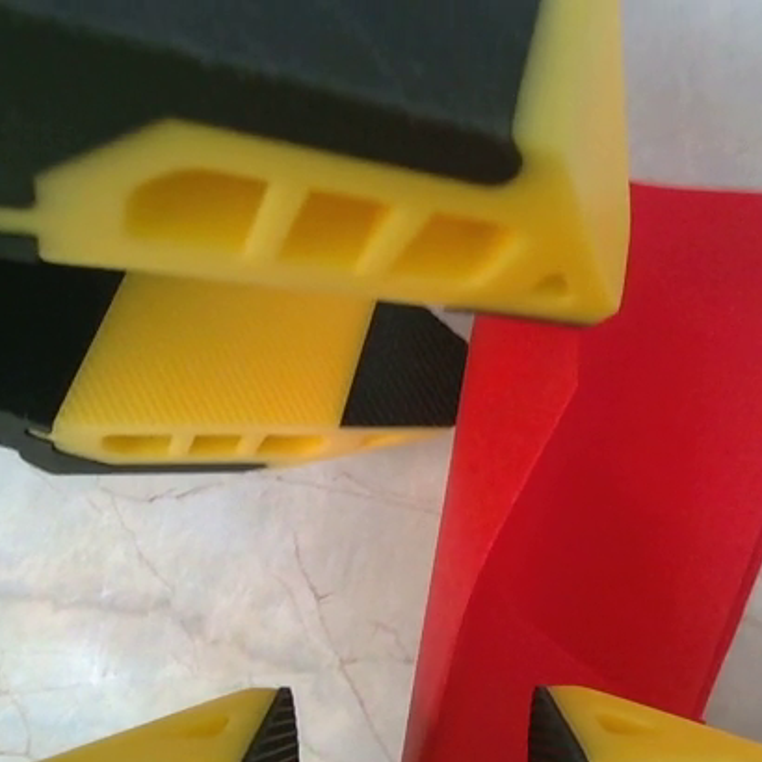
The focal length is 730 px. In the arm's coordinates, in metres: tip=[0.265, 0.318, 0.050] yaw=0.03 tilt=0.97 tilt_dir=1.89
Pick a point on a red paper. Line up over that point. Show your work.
Red paper: pixel (617, 493)
Where the gripper would land: (496, 743)
Gap right in the image ≈ 0.026 m
Gap up in the image ≈ 0.041 m
Image right, in the arm's axes = (cos(yaw), sin(yaw)) = (cos(0.03), sin(0.03)) = (1.000, 0.030)
Image up, in the arm's axes = (-sin(yaw), cos(yaw)) = (-0.030, 1.000)
Move = gap right × image right + gap up × image up = 0.026 × (1.000, 0.030) + 0.041 × (-0.030, 1.000) = (0.025, 0.042) m
Target = tip + move = (0.265, 0.318) + (0.025, 0.042) = (0.290, 0.360) m
Distance to move = √(0.025² + 0.042²) = 0.049 m
Lined up before moving (within 0.02 m)? 0.049 ≥ 0.02, so no
